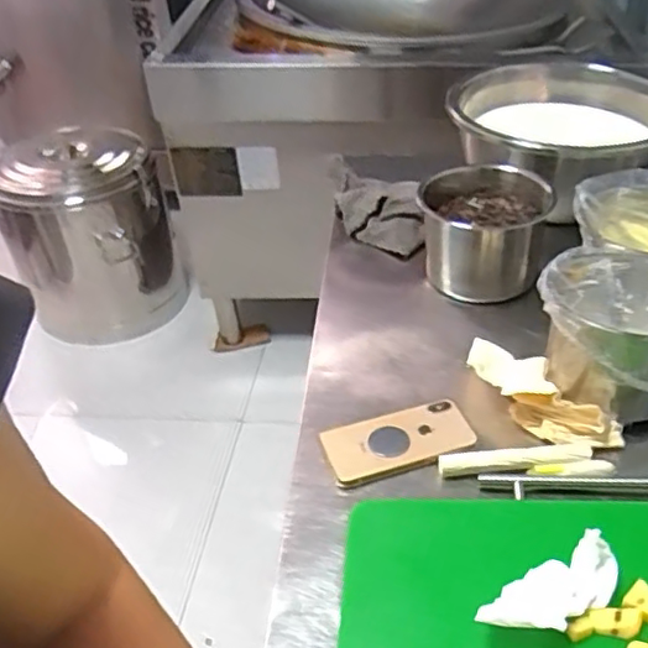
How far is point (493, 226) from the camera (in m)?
0.83
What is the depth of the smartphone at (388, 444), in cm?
69.2
